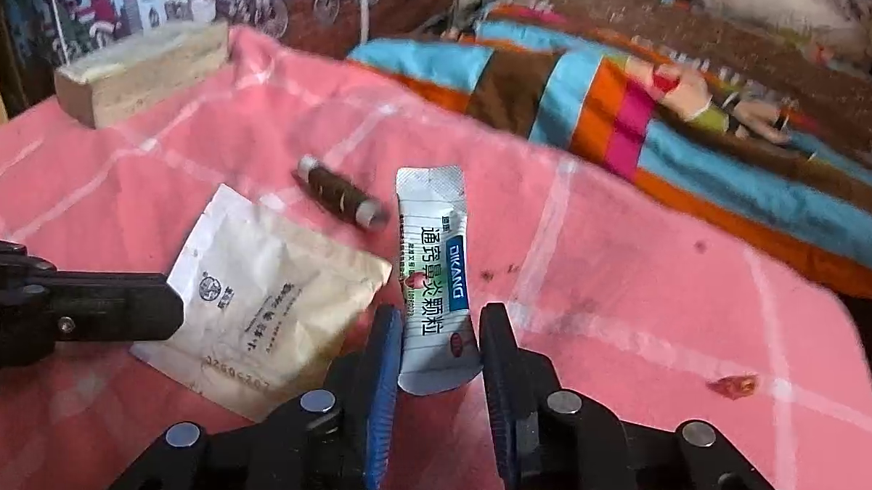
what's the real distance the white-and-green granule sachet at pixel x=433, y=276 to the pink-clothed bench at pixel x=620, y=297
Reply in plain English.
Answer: Looks like 7.0 centimetres.
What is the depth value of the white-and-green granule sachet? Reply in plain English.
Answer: Around 12.6 centimetres.
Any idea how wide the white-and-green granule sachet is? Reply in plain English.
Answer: That'd be about 1.9 centimetres.
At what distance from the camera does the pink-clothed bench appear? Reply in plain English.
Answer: 14.6 centimetres, roughly.
